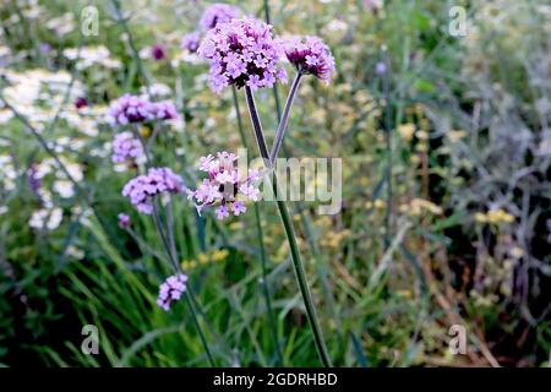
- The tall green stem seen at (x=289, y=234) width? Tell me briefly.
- 0.4 cm wide.
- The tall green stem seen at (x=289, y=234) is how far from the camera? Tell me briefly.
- The camera is 52.1 cm from the tall green stem seen at (x=289, y=234).
